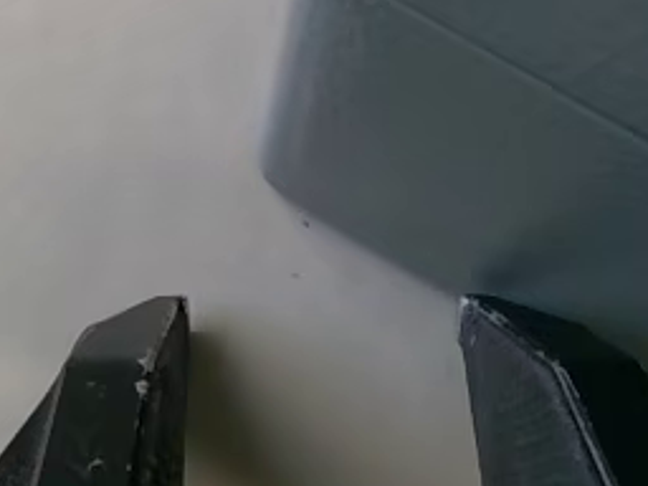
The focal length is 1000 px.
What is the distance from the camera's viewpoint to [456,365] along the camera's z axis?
0.105m

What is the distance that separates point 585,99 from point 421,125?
1.4 centimetres

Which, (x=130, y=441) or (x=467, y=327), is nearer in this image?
(x=130, y=441)

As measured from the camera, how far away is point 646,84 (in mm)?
66

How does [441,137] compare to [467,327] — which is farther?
[467,327]

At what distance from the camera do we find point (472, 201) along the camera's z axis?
0.281ft

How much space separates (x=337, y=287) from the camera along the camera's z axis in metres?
0.106

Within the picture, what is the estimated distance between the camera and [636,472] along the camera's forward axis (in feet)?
0.227

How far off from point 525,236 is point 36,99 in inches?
2.26

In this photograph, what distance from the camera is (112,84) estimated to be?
11.3cm

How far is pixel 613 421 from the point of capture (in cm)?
7.3

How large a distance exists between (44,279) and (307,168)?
3.0cm

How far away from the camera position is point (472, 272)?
0.097 metres

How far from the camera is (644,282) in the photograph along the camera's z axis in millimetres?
83

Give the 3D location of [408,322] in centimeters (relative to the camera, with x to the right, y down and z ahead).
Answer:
(0.9, 0.8, 10.6)

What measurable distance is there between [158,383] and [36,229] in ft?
0.118

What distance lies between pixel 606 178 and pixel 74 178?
0.058 meters

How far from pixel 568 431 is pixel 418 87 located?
2.7 centimetres

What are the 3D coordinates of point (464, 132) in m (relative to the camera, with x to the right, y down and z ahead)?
(0.010, -0.008, 0.077)

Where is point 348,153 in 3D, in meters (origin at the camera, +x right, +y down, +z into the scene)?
(0.002, -0.008, 0.091)
